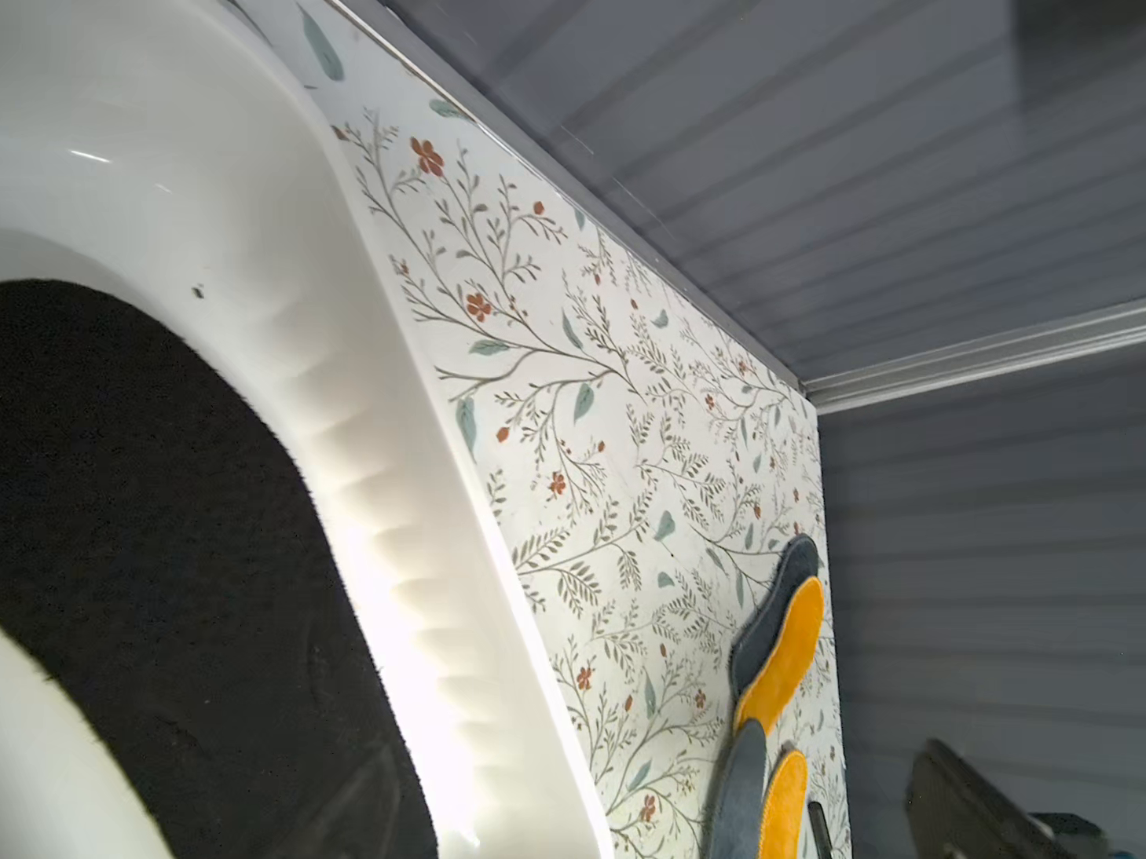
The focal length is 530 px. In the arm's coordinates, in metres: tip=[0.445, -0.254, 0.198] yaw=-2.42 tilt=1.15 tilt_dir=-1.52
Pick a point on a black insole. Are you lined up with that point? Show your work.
Black insole: at (133, 538)
Going straight down, the gripper lands at: (295, 722)
Error right in the picture ≈ -0.052 m
Error up in the picture ≈ 0.050 m
Picture right, in the arm's axes = (cos(yaw), sin(yaw)) = (cos(-2.42), sin(-2.42)) = (-0.751, -0.661)
Picture up, in the arm's axes = (-sin(yaw), cos(yaw)) = (0.661, -0.751)
Move = error right × picture right + error up × picture up = -0.052 × (-0.751, -0.661) + 0.050 × (0.661, -0.751) = (0.072, -0.003) m
New position = tip + move = (0.445, -0.254) + (0.072, -0.003) = (0.517, -0.257) m
Distance to move = √(0.072² + (-0.003)²) = 0.072 m
Lined up (within 0.02 m)? 0.072 ≥ 0.02, so no
